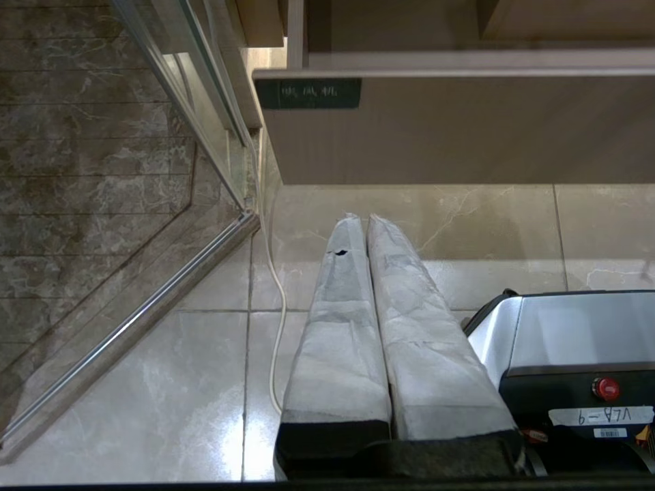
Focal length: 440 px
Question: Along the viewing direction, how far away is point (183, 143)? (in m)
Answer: Roughly 0.867 m from the viewpoint.

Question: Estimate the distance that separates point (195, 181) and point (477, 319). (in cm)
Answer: 57.5 cm

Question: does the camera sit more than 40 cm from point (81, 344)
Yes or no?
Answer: Yes

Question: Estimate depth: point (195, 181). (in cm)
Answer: About 85.7 cm.

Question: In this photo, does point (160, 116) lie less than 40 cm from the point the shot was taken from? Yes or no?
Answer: No

